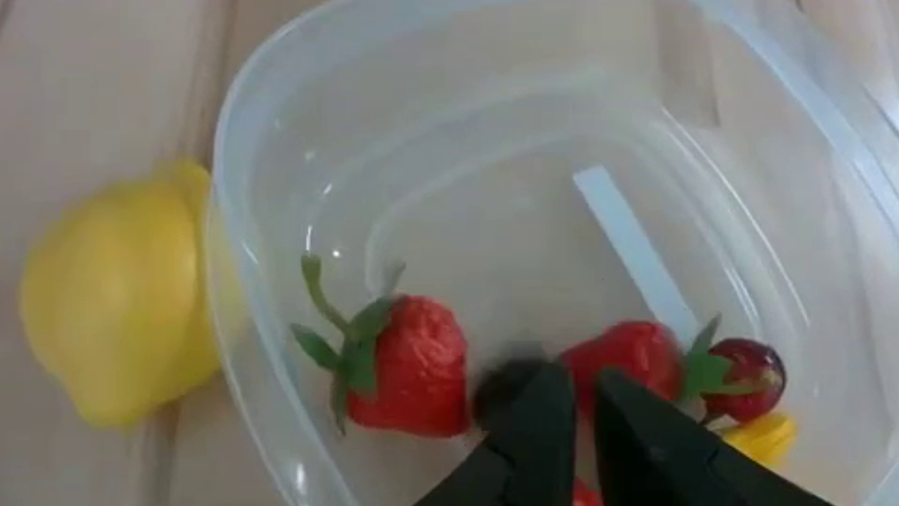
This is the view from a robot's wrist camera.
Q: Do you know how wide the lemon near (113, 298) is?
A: roughly 3.6 cm
